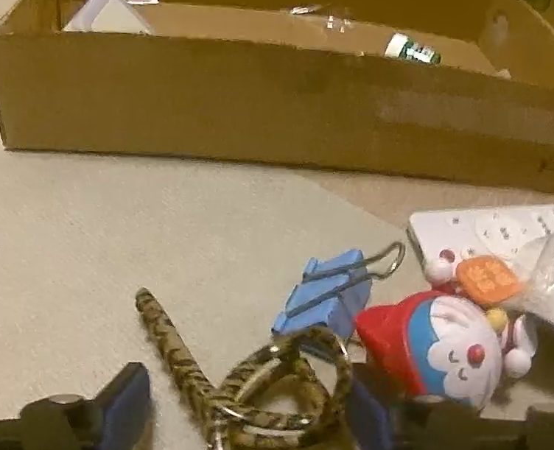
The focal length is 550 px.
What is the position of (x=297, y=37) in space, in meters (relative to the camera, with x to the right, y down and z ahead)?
(0.017, -0.140, 0.395)

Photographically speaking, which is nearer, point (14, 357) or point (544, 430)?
point (544, 430)

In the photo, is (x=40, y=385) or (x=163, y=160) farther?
(x=163, y=160)

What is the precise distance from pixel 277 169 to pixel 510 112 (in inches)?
4.81

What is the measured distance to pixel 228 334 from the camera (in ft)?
0.64

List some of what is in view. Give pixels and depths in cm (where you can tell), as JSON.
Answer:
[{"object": "open shallow cardboard box", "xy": [307, 121], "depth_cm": 25.4}, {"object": "white remote", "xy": [535, 231]}, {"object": "key ring", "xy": [278, 401]}, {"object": "blue binder clip", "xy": [322, 294], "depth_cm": 19.5}]

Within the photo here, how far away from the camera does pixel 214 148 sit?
0.26 meters

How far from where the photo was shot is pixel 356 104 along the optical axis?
0.816ft

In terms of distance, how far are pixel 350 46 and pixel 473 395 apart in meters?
0.31

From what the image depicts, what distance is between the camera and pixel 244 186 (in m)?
0.26

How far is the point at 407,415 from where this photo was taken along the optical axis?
3.96 inches

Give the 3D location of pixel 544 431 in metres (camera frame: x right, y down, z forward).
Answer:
(0.047, 0.035, 0.083)

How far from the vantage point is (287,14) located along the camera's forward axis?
1.397 ft

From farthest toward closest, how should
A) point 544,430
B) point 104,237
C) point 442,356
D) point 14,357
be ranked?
1. point 104,237
2. point 14,357
3. point 442,356
4. point 544,430

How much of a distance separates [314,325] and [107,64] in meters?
0.14

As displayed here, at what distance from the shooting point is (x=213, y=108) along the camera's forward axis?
0.25m

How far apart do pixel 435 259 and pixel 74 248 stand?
0.15 meters

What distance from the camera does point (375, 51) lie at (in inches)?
15.70
